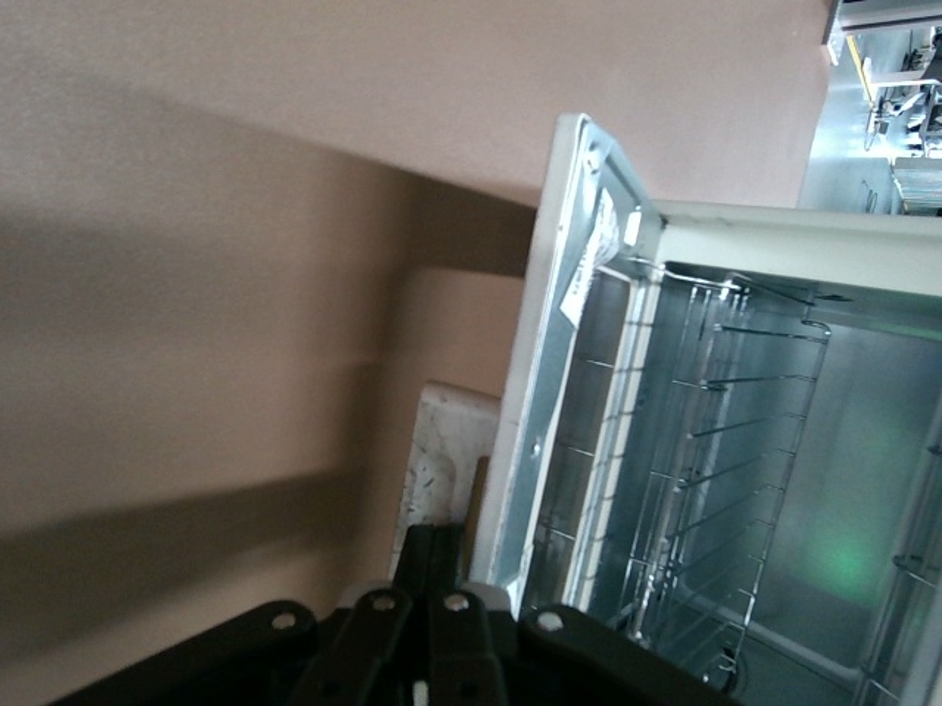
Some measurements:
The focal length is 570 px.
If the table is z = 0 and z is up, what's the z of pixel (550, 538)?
3.0 centimetres

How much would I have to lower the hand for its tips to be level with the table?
6.9 centimetres

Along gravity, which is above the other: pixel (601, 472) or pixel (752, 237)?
Pixel (752, 237)

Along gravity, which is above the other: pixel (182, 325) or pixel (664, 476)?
Pixel (664, 476)

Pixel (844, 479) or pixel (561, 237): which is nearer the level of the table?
Pixel (561, 237)

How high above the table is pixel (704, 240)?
6.4 centimetres

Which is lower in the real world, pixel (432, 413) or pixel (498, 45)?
Pixel (498, 45)

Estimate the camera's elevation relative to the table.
16.2 centimetres

